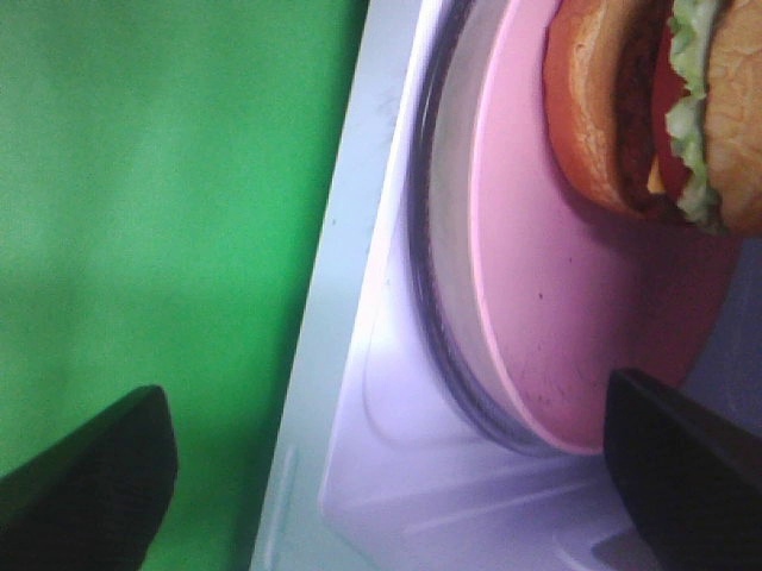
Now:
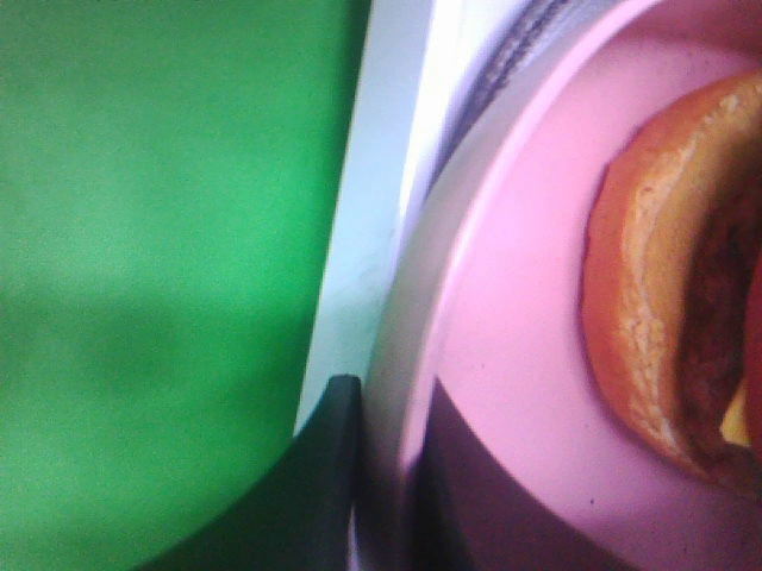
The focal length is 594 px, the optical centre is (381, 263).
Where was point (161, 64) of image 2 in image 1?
out of view
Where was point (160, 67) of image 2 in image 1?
out of view
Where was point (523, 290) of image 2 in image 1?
[499, 133]
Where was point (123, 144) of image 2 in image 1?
out of view
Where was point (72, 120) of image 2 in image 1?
out of view
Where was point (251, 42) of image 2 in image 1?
out of view
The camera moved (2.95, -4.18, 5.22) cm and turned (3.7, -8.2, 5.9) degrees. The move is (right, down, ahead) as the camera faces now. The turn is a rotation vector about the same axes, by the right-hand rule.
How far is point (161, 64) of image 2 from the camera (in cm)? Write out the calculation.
Same point in image 1: out of view, so can't triangulate
Depth ~ 13.9 cm
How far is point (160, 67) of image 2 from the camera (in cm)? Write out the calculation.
Same point in image 1: out of view, so can't triangulate
Depth ~ 13.9 cm
